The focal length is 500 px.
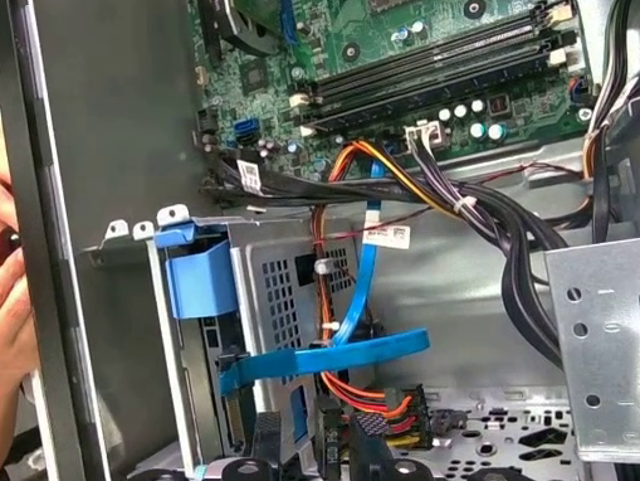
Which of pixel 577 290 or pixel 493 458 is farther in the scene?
pixel 493 458

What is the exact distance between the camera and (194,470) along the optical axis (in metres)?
0.214

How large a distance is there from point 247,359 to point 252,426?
0.099 ft

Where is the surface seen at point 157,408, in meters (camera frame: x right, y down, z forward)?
(-0.091, 0.094, 0.272)

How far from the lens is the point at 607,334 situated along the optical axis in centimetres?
14.1

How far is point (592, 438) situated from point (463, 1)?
0.240 metres

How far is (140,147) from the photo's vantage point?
29.3 cm

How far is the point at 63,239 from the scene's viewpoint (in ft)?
0.732

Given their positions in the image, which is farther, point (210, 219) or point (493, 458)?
point (493, 458)

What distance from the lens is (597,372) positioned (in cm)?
14.3

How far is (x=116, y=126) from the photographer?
10.83 inches

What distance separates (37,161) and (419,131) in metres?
0.197

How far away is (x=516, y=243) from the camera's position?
213mm

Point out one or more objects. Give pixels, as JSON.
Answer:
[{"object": "power plug", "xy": [327, 424]}, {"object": "blue data cable", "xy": [325, 355]}]

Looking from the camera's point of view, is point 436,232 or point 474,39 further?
point 436,232

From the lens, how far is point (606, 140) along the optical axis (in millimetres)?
207

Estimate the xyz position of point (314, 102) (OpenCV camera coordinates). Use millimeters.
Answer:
(-3, -88, 318)
